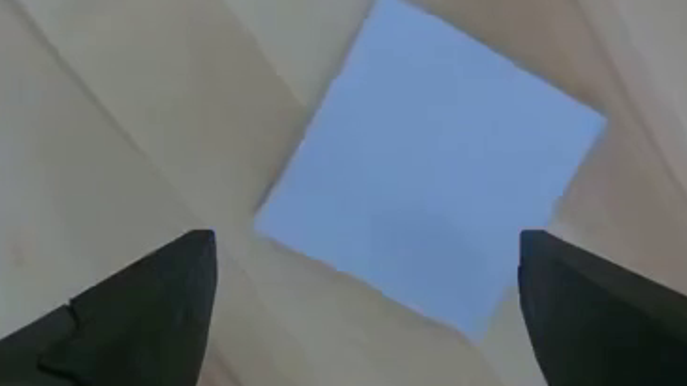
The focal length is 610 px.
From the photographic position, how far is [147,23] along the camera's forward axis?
15.6 cm

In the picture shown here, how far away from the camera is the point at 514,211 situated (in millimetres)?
183

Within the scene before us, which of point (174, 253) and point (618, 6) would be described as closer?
point (174, 253)

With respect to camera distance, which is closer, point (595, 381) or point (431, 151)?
point (595, 381)

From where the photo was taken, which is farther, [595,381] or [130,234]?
[130,234]

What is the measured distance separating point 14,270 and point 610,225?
7.02 inches

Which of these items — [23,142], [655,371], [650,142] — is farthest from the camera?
[650,142]

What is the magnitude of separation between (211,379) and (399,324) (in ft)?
0.201

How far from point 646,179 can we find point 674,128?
0.055 ft

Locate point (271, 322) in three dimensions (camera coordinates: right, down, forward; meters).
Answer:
(-0.022, 0.039, 0.189)

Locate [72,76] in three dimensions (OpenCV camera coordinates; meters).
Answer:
(-0.073, -0.031, 0.158)

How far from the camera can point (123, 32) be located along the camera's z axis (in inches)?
6.13

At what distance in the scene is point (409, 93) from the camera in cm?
16.8

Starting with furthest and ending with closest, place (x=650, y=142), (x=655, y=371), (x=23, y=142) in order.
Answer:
(x=650, y=142)
(x=23, y=142)
(x=655, y=371)

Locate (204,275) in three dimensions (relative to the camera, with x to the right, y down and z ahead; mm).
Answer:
(-23, 13, 98)

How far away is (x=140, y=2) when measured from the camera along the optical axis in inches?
6.05

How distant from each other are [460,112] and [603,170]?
0.048m

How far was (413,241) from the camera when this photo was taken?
181 millimetres

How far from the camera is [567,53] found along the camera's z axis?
0.561 ft

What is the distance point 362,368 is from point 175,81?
10.6 cm

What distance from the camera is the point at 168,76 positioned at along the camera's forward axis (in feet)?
0.528

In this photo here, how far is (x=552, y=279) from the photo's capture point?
9.6cm

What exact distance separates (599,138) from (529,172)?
0.074 feet
